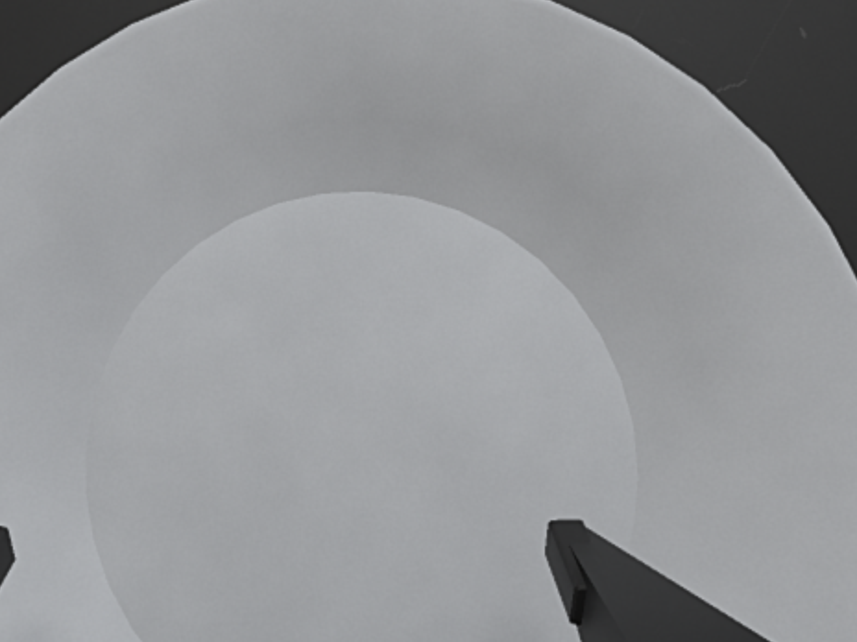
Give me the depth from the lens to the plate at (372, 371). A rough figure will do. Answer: 19 cm
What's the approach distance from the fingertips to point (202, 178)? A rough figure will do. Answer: 8 cm
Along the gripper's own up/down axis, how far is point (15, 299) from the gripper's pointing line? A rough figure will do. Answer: Up: 3 cm
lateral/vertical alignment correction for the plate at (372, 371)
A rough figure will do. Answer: Right: 2 cm, then up: 1 cm
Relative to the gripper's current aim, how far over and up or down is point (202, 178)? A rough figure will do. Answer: Left: 2 cm, then up: 5 cm
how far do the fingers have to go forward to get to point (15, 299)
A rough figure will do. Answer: 6 cm
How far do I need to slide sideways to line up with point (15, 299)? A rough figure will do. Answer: Left: 7 cm
